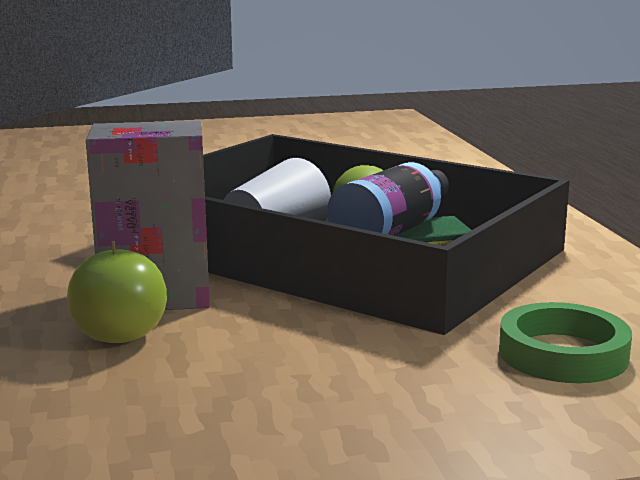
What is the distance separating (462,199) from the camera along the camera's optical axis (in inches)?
42.04

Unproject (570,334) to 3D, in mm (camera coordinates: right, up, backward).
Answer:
(208, -78, -819)

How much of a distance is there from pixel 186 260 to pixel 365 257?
0.156 meters

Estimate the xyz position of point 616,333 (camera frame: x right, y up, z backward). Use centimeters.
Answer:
(23.0, -7.3, -76.5)

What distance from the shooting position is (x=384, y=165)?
1.114m

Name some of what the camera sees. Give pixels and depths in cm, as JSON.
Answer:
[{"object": "bottle", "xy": [389, 199], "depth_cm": 89.5}, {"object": "box", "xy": [153, 201], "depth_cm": 84.2}]

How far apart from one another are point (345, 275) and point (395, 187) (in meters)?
0.104

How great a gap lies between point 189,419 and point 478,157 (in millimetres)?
813

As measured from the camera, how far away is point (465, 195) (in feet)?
3.492

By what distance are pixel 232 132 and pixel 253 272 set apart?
0.667m

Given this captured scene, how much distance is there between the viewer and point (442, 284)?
809 mm

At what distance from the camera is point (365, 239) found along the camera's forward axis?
84.2 cm

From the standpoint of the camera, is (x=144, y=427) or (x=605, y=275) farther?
(x=605, y=275)

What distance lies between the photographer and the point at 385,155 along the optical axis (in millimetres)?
1110

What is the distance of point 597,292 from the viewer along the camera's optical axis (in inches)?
35.84

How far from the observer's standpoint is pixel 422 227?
98.0 centimetres

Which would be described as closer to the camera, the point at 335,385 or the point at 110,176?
the point at 335,385

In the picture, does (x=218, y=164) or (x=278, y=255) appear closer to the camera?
(x=278, y=255)
